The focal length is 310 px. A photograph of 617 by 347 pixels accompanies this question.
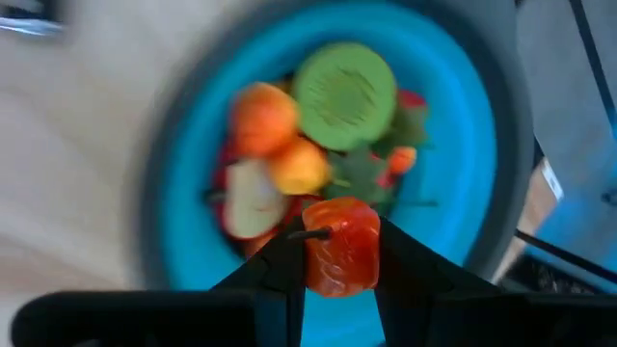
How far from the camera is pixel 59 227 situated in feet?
0.664

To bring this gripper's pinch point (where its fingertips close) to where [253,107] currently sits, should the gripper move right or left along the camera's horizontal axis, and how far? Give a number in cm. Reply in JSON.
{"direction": "left", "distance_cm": 3.5}

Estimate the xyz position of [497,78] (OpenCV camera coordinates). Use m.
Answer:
(0.095, -0.048, 0.157)

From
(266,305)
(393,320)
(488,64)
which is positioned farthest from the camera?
(488,64)

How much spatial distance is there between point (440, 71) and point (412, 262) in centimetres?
12.8

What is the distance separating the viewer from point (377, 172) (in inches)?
6.18

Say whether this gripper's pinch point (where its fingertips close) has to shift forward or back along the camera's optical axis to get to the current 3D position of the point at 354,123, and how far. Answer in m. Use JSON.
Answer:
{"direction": "forward", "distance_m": 0.037}

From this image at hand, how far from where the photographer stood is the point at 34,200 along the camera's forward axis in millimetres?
193

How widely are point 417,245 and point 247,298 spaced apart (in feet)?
0.187

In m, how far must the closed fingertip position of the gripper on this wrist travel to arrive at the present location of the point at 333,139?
0.052

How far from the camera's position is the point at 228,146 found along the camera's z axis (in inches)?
5.84

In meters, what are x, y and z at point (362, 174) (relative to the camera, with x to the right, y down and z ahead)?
(0.027, 0.000, 0.156)

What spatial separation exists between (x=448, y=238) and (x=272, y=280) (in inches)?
6.44

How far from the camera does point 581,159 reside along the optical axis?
80.66 inches

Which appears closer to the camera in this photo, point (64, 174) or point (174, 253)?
point (174, 253)

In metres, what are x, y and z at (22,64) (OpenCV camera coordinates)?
(-0.130, -0.050, 0.141)

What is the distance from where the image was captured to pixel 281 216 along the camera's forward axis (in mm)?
174

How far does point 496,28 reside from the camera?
0.141m

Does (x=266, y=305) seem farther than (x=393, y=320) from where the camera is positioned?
No

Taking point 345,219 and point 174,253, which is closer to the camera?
point 345,219

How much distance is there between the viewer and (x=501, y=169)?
0.181 metres

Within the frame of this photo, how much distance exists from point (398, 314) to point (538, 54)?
6.791 ft

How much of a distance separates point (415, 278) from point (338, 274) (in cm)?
2.7

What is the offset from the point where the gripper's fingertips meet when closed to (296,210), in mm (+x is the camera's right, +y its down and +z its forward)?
(-17, 2, 65)

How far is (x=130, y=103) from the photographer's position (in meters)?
0.161

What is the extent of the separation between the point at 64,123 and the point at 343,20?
0.177 meters

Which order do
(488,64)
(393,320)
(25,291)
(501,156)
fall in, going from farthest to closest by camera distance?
(25,291), (501,156), (488,64), (393,320)
